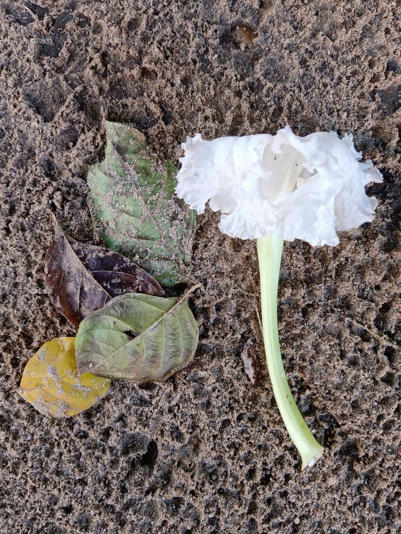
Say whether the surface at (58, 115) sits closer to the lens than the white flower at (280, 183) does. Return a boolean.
false
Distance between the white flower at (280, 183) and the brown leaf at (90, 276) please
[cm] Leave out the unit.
9.5
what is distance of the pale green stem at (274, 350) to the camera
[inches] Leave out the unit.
8.1
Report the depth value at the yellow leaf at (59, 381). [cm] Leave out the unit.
20.6
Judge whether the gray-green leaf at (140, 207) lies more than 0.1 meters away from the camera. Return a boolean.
true
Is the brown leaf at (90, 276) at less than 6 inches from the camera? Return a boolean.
false
